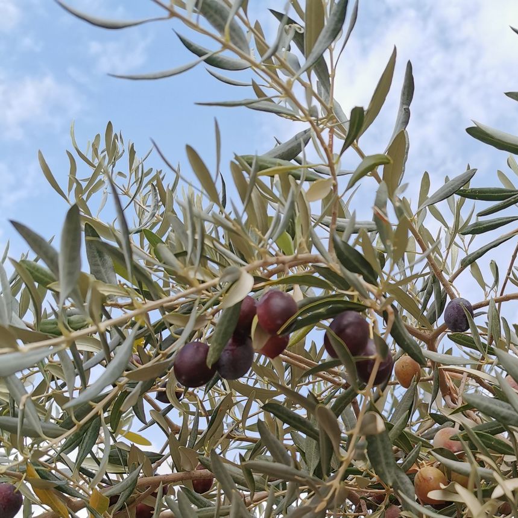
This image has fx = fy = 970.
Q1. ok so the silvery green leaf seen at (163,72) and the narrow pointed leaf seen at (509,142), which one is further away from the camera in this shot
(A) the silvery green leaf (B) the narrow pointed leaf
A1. (B) the narrow pointed leaf

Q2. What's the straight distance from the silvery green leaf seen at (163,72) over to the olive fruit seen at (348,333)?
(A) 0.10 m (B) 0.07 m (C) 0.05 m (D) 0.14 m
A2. (D) 0.14 m

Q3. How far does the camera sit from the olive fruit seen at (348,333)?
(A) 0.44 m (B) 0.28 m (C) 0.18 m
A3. (A) 0.44 m

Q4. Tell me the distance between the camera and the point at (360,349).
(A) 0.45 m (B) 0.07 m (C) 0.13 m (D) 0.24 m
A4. (A) 0.45 m

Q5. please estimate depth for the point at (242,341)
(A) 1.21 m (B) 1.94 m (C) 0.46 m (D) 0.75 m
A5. (C) 0.46 m

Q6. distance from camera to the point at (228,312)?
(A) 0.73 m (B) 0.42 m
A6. (B) 0.42 m

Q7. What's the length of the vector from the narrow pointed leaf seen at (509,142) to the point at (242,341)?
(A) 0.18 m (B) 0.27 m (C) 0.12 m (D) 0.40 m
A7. (A) 0.18 m

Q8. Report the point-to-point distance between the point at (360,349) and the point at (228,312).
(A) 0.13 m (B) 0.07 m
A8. (B) 0.07 m

